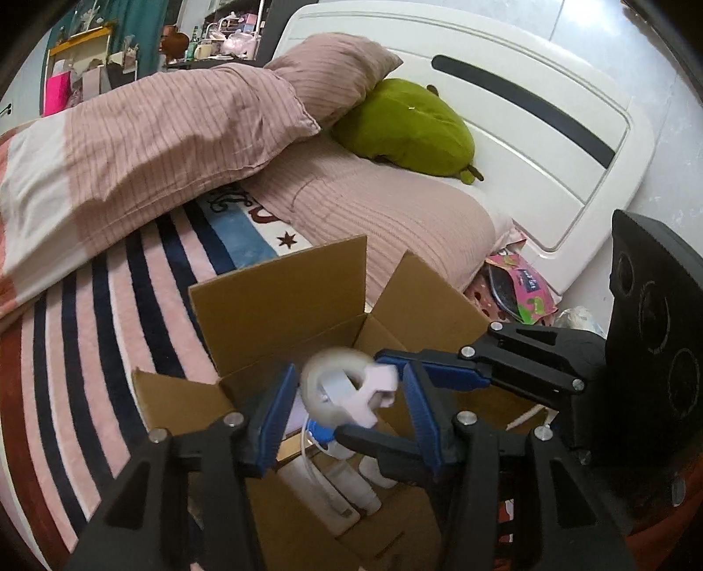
The distance from the camera to the white headboard at (x=527, y=110) is 0.41 m.
The front-to-back separation from the open cardboard box at (x=281, y=303) back to the green plush at (x=409, y=128) is 0.30 m.
Measured point to point, the pink pillow at (x=382, y=211) and the point at (x=364, y=146) are 0.24 m apart.
